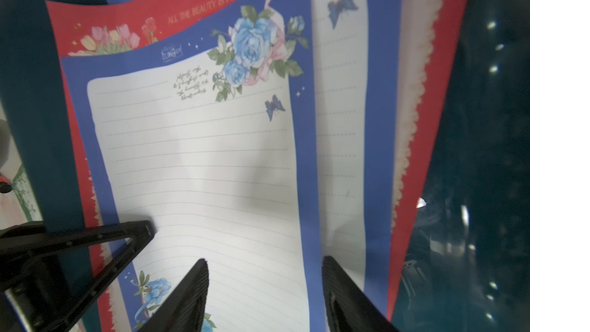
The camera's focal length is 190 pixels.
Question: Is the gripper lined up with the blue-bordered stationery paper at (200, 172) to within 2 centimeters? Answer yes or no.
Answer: no

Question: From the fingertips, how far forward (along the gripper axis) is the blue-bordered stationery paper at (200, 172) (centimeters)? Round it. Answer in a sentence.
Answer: The gripper's remaining advance to be level with the blue-bordered stationery paper at (200, 172) is 5 centimeters.

